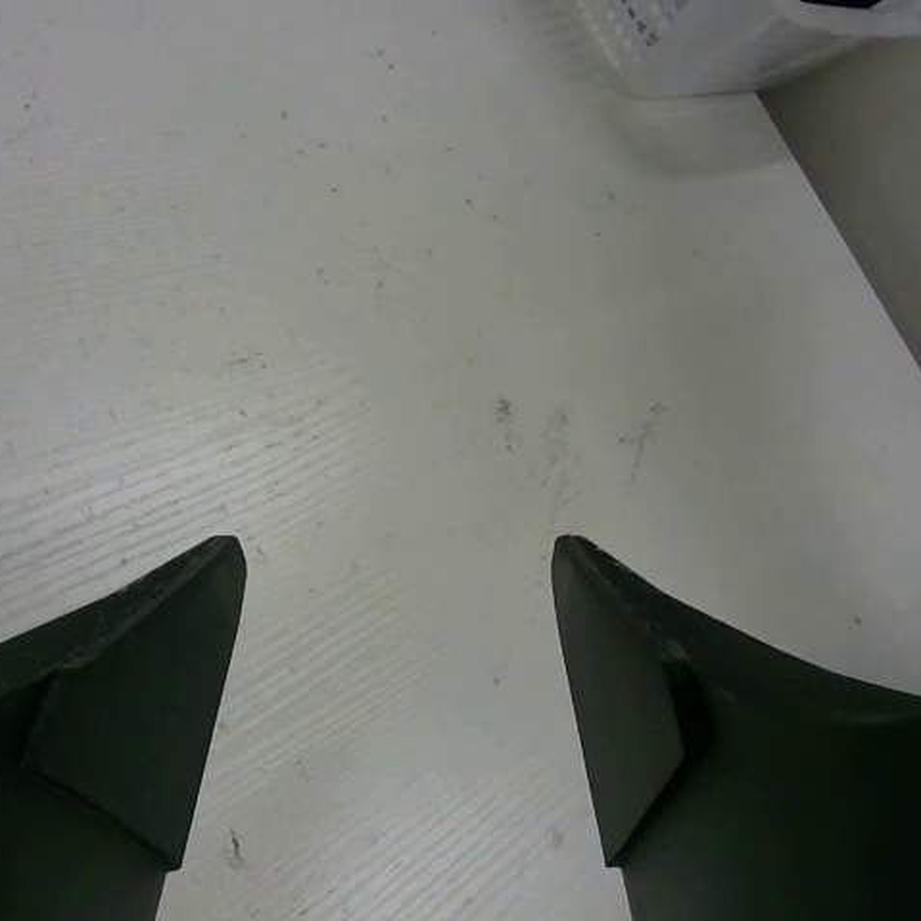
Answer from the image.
### The white basket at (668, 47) is how far from the camera, in inches? Just the number.
17.1

### Is the white basket sitting left or right of the fingertips?
right

